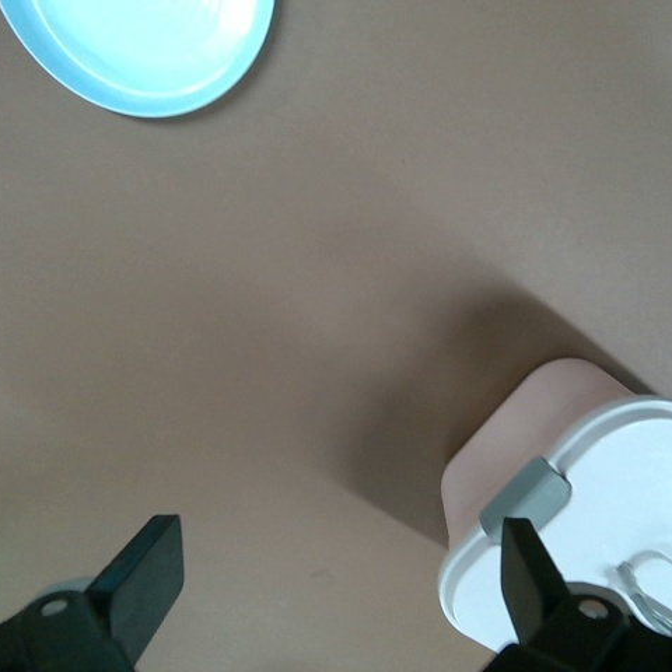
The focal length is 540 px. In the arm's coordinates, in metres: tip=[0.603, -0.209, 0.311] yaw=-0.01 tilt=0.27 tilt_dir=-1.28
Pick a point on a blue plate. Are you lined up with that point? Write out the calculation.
Blue plate: at (136, 56)
Going straight down, the gripper lands at: (331, 289)
Error right in the picture ≈ -0.131 m
Error up in the picture ≈ 0.177 m
Picture right, in the arm's axes = (cos(yaw), sin(yaw)) = (cos(-0.01), sin(-0.01)) = (1.000, -0.010)
Picture up, in the arm's axes = (-sin(yaw), cos(yaw)) = (0.010, 1.000)
Move = error right * picture right + error up * picture up = -0.131 * (1.000, -0.010) + 0.177 * (0.010, 1.000) = (-0.129, 0.178) m
New position = tip + move = (0.603, -0.209) + (-0.129, 0.178) = (0.474, -0.031) m
Distance to move = sqrt((-0.129)^2 + 0.178^2) = 0.220 m
Lined up (within 0.02 m)? 0.220 >= 0.02, so no
